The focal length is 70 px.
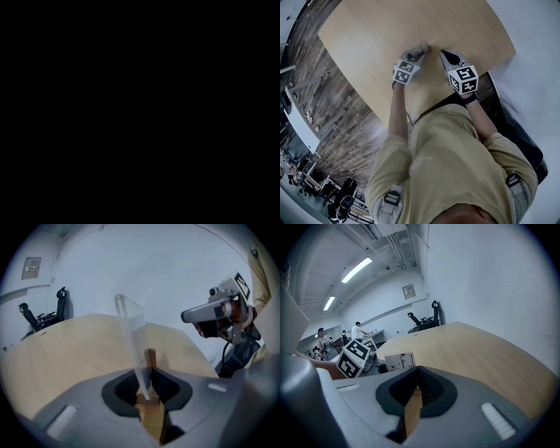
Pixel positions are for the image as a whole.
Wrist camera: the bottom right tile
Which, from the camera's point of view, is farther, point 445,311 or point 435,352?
point 445,311

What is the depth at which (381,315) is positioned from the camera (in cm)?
289.0

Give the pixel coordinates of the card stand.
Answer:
(398, 361)

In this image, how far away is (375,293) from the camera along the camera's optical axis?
243.0 cm

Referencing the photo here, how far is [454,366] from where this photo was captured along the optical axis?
234mm

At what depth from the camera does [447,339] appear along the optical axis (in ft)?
1.503

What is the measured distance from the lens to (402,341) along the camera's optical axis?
2.251ft

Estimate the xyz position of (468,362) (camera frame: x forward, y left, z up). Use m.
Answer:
(0.222, -0.203, -0.114)

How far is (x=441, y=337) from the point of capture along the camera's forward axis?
51.1 centimetres

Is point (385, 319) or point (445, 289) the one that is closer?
point (445, 289)

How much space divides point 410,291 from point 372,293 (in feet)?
6.085

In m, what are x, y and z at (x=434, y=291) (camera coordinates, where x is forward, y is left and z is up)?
(1.421, -0.386, 1.055)

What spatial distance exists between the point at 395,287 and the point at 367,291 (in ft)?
4.899

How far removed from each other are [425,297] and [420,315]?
0.796m

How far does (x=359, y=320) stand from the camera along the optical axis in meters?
2.949

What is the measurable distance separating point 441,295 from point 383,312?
2.678 m

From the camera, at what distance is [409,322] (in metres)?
2.979

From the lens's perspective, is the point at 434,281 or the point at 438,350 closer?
the point at 438,350
